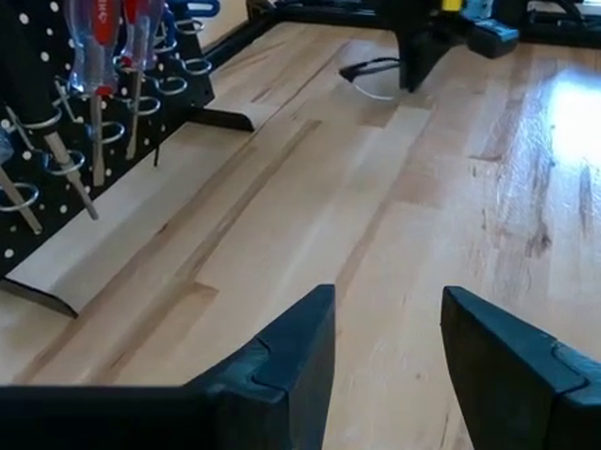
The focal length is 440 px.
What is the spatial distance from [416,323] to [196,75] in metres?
0.307

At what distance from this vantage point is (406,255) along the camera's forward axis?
0.331 meters

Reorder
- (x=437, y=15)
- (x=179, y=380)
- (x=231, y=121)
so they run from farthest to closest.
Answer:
1. (x=231, y=121)
2. (x=437, y=15)
3. (x=179, y=380)

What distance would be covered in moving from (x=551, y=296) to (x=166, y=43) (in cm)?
36.7

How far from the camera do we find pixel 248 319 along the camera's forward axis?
0.307 metres

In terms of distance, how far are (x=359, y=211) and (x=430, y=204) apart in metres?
0.062

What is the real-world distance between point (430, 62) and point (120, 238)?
36.0cm

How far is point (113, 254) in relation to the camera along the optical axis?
1.216 feet

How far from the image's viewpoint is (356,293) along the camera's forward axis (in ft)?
1.019

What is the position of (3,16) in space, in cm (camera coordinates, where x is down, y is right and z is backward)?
(-11.0, -15.7, -24.5)

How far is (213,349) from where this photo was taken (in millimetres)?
293

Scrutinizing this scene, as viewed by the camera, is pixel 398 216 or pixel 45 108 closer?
pixel 45 108

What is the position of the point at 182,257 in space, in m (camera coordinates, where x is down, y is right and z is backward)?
(0.026, -0.094, -0.360)

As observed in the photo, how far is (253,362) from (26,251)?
346 mm

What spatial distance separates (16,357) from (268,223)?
20.0 centimetres

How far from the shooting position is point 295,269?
335 millimetres

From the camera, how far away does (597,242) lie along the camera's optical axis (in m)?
0.316

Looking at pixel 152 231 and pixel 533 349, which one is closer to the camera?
pixel 533 349

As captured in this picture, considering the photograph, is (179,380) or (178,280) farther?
(178,280)

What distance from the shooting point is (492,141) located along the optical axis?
427 mm

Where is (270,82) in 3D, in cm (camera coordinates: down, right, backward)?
(-18.6, -3.7, -57.6)

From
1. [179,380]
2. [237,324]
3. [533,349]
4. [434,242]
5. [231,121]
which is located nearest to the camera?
[533,349]

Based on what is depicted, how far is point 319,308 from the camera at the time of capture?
0.091 m
